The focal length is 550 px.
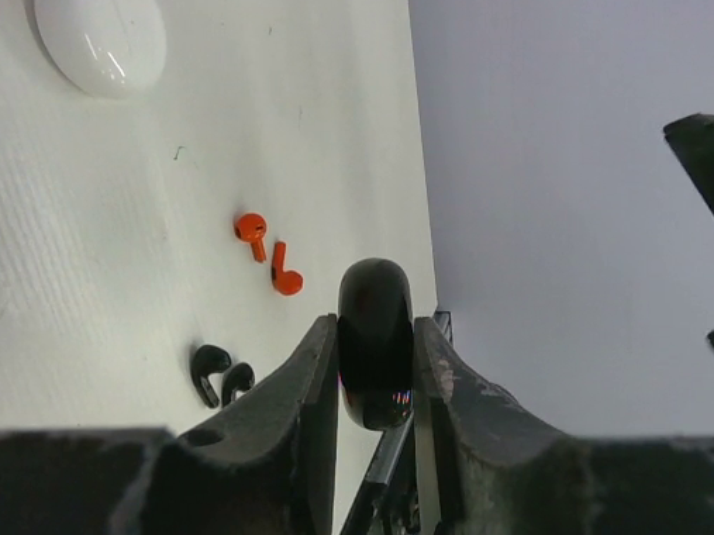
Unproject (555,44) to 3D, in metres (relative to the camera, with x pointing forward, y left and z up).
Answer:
(0.681, -0.254, 0.286)

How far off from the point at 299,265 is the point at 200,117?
128 millimetres

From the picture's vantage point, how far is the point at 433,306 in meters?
0.771

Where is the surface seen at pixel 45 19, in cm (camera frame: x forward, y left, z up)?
(17.5, 9.8, 7.8)

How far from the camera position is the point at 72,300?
0.632 feet

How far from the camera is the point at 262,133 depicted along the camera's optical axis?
320 mm

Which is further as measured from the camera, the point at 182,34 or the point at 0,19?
the point at 182,34

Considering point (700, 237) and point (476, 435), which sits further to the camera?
point (700, 237)

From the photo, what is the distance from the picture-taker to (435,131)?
0.770 meters

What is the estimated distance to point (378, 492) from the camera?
49.9 cm

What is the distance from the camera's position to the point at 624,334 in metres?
0.792

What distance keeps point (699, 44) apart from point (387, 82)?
1.292ft

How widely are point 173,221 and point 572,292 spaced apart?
0.681 metres

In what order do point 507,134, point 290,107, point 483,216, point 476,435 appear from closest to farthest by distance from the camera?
point 476,435 < point 290,107 < point 507,134 < point 483,216

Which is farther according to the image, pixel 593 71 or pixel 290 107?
pixel 593 71

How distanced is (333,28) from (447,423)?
1.314 ft

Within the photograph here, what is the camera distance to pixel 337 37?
0.435 meters

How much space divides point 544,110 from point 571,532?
747 mm

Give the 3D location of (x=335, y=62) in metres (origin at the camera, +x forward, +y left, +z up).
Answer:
(0.431, 0.016, 0.162)

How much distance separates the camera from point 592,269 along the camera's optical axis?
773mm

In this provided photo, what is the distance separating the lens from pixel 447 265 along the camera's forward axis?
842 mm

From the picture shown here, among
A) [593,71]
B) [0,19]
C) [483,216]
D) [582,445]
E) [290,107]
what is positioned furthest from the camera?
[483,216]

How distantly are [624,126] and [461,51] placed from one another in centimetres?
23.5
